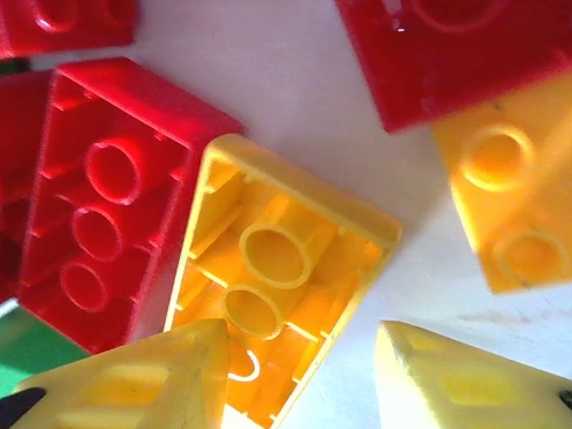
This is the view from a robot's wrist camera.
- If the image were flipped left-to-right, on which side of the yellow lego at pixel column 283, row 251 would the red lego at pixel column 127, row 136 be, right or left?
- Right.
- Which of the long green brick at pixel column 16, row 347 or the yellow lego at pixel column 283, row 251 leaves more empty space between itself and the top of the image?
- The long green brick.
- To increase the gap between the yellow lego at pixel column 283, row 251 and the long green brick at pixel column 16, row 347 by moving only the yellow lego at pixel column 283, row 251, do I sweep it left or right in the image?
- Right.
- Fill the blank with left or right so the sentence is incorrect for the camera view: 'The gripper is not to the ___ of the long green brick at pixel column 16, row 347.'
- Right.
